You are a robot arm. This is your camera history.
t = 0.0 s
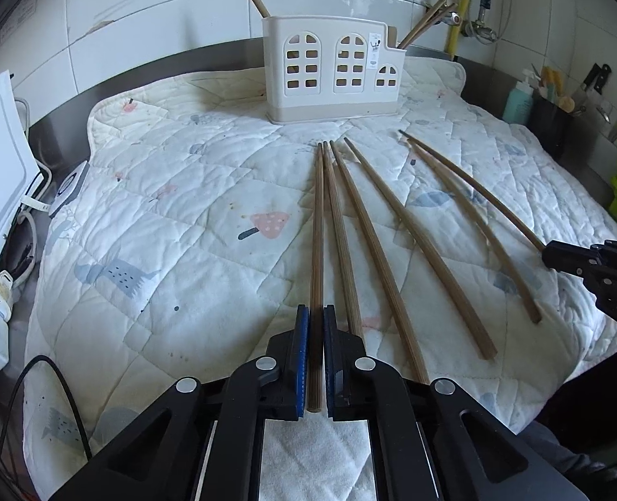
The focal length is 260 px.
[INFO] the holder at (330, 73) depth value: 0.260 m.
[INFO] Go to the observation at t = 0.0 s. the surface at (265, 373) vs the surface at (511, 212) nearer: The surface at (265, 373).
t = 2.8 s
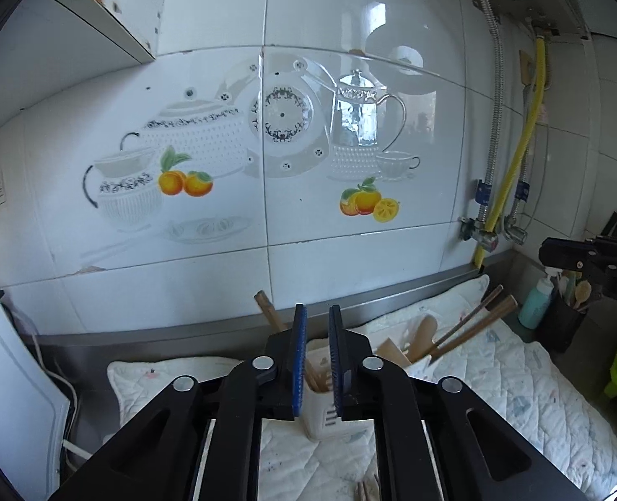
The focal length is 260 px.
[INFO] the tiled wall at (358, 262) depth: 0.394 m.
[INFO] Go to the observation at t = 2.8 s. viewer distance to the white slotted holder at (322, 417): 0.253 m.
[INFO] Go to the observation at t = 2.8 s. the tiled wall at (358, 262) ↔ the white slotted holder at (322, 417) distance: 0.232 m.
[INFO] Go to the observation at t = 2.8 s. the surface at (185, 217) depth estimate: 0.282 m.
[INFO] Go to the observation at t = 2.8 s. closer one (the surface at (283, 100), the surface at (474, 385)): The surface at (283, 100).
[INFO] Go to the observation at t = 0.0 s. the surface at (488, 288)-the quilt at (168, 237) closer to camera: The surface at (488, 288).
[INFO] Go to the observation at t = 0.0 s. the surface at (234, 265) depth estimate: 0.152 m.
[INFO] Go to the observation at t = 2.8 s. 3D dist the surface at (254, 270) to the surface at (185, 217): 0.118 m.
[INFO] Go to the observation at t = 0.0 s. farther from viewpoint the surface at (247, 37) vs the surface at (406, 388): The surface at (247, 37).
